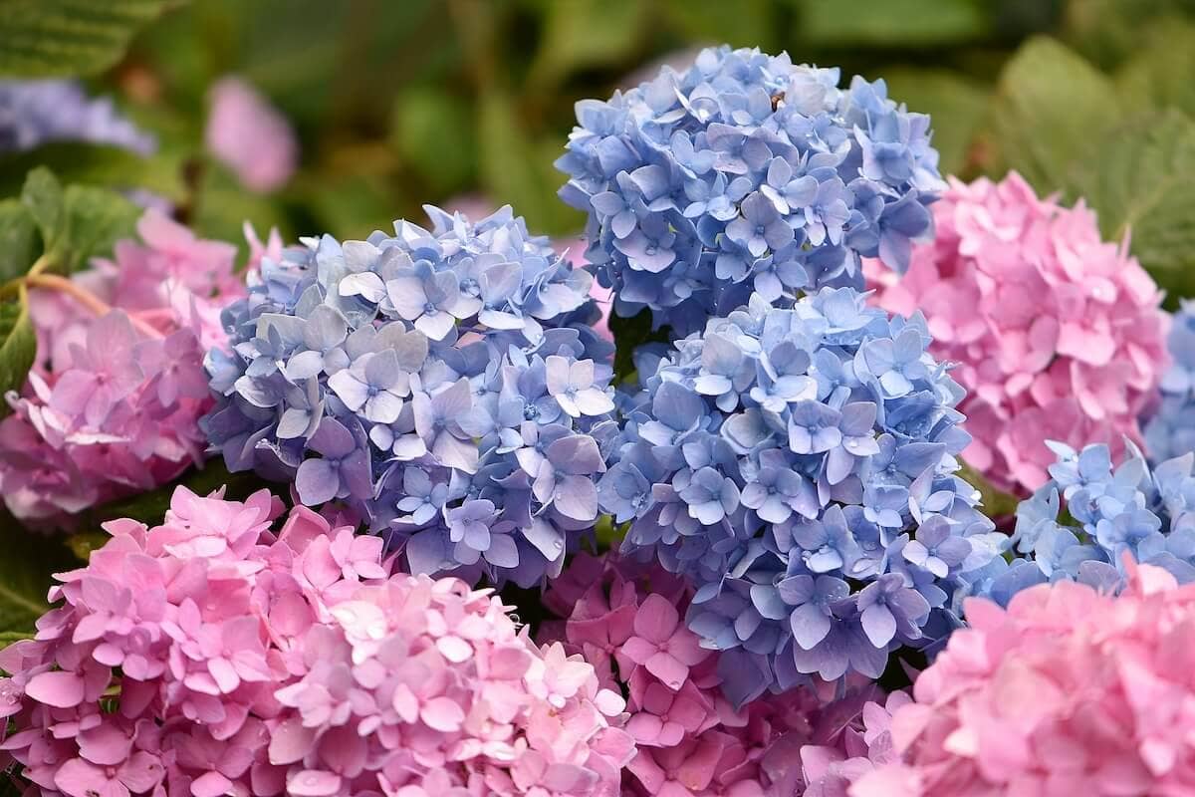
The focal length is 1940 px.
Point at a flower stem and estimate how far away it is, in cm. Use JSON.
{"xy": [84, 298], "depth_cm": 82.8}
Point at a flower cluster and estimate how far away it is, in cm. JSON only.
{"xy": [428, 390], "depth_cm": 68.9}
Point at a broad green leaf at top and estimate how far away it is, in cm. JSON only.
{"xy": [1047, 114], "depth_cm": 103.4}
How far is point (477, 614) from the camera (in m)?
0.666
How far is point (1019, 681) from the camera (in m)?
0.610
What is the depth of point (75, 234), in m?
0.907
